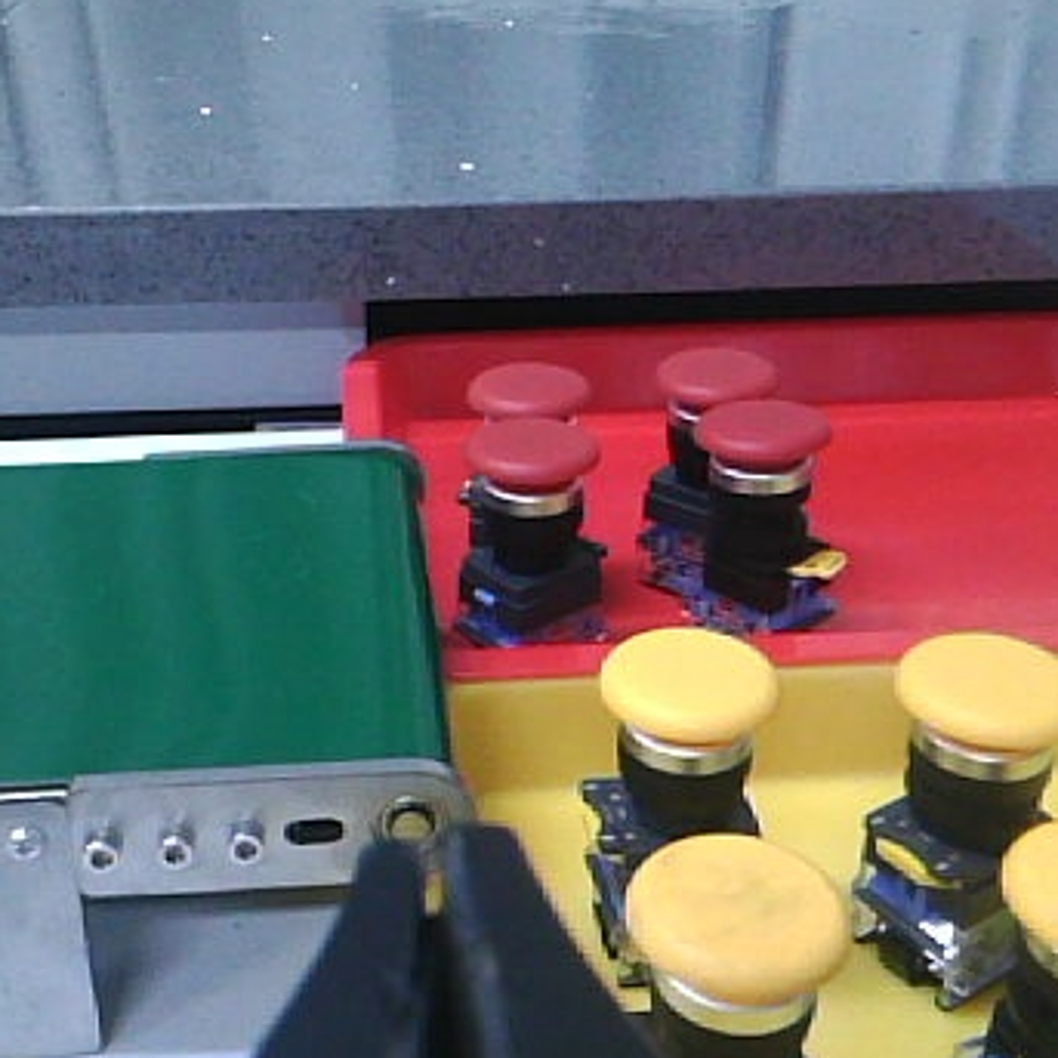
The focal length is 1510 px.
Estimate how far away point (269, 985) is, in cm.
35.1
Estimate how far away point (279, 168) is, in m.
0.619
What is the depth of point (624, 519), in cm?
54.2
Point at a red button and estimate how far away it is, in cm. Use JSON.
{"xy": [513, 451], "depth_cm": 41.7}
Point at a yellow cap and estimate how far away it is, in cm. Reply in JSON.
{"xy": [686, 683], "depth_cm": 31.7}
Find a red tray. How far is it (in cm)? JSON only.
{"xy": [1041, 479], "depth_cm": 56.5}
